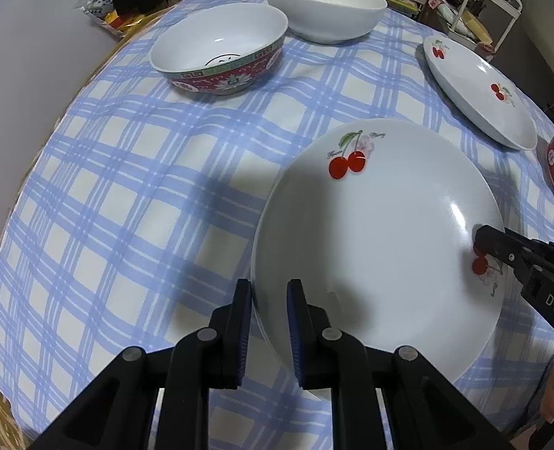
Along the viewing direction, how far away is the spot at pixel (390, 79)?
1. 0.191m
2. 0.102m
1. 0.191m
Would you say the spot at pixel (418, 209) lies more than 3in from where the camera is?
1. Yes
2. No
1. Yes
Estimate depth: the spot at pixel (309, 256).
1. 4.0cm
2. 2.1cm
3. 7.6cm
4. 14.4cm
4. 14.4cm
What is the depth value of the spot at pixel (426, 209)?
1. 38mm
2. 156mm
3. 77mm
2. 156mm
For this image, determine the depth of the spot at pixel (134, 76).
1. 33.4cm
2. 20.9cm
2. 20.9cm
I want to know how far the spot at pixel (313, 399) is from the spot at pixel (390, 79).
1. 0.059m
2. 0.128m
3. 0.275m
3. 0.275m
